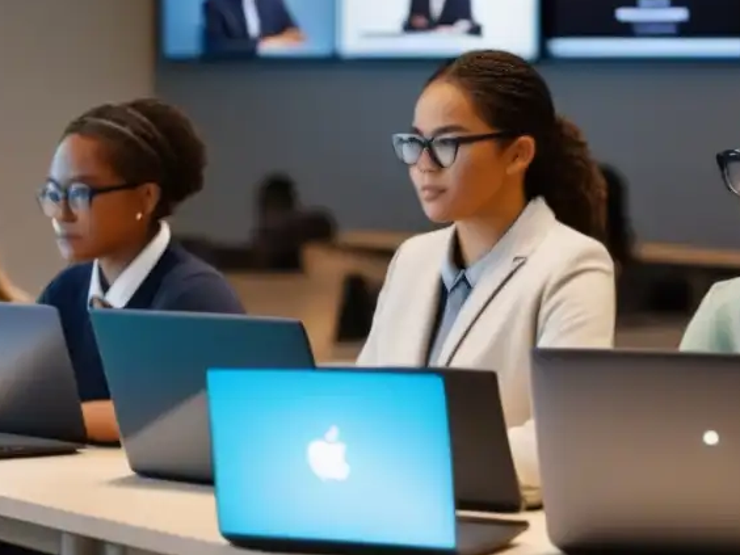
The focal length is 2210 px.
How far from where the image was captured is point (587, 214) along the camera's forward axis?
3238 millimetres

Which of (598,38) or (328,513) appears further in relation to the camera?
(598,38)

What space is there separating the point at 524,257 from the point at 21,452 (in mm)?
770

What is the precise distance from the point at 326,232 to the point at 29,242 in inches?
46.8

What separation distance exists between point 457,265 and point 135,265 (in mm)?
612

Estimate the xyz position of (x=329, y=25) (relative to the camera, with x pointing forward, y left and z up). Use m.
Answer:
(7.70, 0.14, 0.88)

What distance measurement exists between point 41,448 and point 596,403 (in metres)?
1.24

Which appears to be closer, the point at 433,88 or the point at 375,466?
the point at 375,466

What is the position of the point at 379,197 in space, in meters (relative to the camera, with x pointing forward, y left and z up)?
(7.62, -0.03, 0.28)

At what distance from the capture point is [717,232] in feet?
21.8

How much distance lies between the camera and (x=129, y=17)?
27.6 feet

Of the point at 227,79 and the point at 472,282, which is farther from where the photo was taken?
the point at 227,79

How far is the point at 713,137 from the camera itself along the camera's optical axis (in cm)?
672

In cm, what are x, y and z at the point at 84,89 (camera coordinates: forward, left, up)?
(830, 108, 71)

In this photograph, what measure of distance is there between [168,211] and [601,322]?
95 cm

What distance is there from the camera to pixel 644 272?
6.68 meters

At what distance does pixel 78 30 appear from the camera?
27.2 feet

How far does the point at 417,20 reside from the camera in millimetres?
7413

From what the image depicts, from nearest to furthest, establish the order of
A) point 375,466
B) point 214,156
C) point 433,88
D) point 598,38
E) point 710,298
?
1. point 375,466
2. point 710,298
3. point 433,88
4. point 598,38
5. point 214,156

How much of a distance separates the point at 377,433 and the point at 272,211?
18.7ft

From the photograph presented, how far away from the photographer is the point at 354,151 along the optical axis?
7709 millimetres

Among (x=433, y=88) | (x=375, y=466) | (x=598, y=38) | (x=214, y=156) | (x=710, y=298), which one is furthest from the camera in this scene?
(x=214, y=156)

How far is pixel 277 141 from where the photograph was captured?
798 cm
